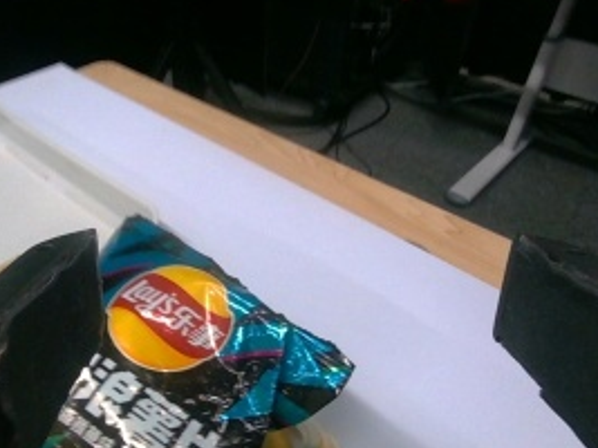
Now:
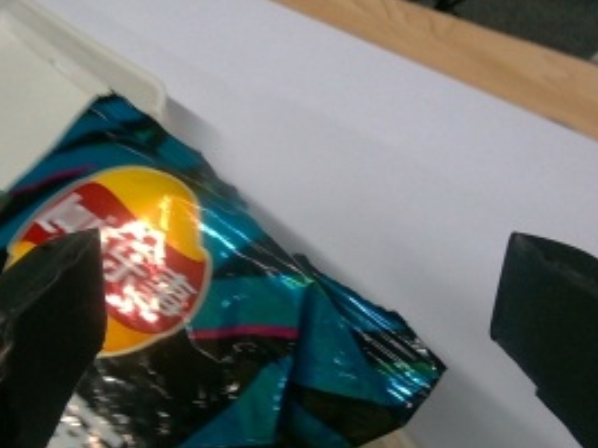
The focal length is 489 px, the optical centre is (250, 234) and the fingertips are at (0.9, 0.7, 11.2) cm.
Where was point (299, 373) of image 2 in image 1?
[283, 376]
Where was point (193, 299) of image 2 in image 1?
[222, 339]
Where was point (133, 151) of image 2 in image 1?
[171, 255]
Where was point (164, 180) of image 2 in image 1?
[201, 273]
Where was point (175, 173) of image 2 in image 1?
[206, 269]
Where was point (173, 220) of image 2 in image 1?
[210, 295]
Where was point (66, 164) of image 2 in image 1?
[130, 262]
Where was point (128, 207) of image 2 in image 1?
[183, 287]
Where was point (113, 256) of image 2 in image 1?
[176, 315]
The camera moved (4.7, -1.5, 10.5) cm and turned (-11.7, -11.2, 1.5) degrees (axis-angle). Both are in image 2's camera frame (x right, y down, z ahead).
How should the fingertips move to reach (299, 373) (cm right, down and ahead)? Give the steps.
Match in image 1: (283, 376)
Lens distortion: small
With the camera's turn undone = (283, 376) rotated by (11.7, 11.2, -1.5) degrees = (381, 273)
Disparity in y = 273 − 373 = -100 px
Pixels from centre = 273 − 234 = 39 px
Depth = (focal length × move down − pixels from centre × move ahead) / disparity = (489 × (-1.5) − 39 × 10.5) / (-100) = (-733.5 − 409.5) / (-100) = -1143 / (-100) = 11.4 cm
Right of the camera = (x − centre x) × depth / focal length = (299 − 250) × 11.4 / 489 = 1.1 cm
Down from the camera = (y − centre y) × depth / focal length = (373 − 234) × 11.4 / 489 = 3.2 cm
From the fingertips = (right, down, depth) − fingertips = (1.1, 3.2, 11.4) − (0.9, 0.7, 11.2) = (0.2, 2.5, 0.2) cm
Is that point where the fingertips would close? no
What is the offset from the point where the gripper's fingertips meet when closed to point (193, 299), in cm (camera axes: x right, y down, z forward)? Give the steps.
Match in image 1: (222, 339)
Lens distortion: small
With the camera's turn undone = (222, 339) rotated by (11.7, 11.2, -1.5) degrees = (319, 237)
Disparity in x = 319 − 193 = 126 px
Pixels from centre = 319 − 250 = 69 px
Depth = (focal length × move right − pixels from centre × move ahead) / disparity = (489 × 4.7 − 69 × 10.5) / 126 = (2298.3 − 724.5) / 126 = 1573.8 / 126 = 12.5 cm
Right of the camera = (x − centre x) × depth / focal length = (193 − 250) × 12.5 / 489 = -1.5 cm
Down from the camera = (y − centre y) × depth / focal length = (299 − 234) × 12.5 / 489 = 1.7 cm
From the fingertips = (right, down, depth) − fingertips = (-1.5, 1.7, 12.5) − (0.9, 0.7, 11.2) = (-2.4, 1.0, 1.3) cm
Is that point where the fingertips would close? maybe
